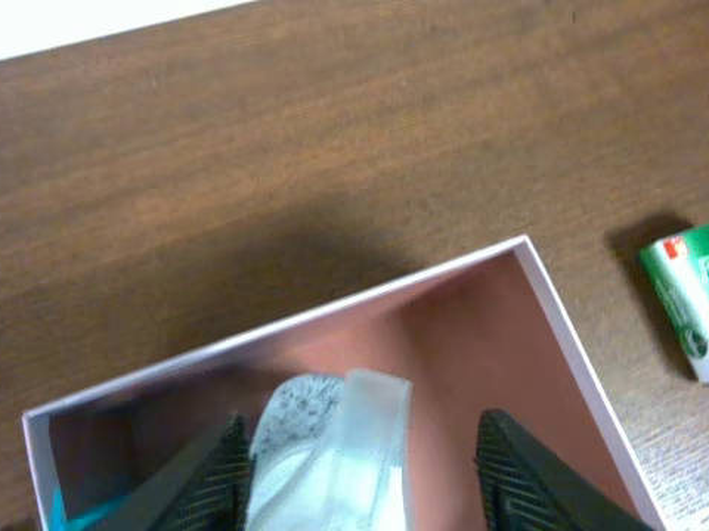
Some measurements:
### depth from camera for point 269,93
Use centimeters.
The depth is 30.6 cm.

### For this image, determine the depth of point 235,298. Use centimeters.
Its depth is about 26.8 cm.

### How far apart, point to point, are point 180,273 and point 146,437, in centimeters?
About 8.7 cm, straight-line.

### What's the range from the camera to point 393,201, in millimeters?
The camera is 293 mm from point 393,201.

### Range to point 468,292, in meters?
0.257 m or so.

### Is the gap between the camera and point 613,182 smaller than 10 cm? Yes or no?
No.

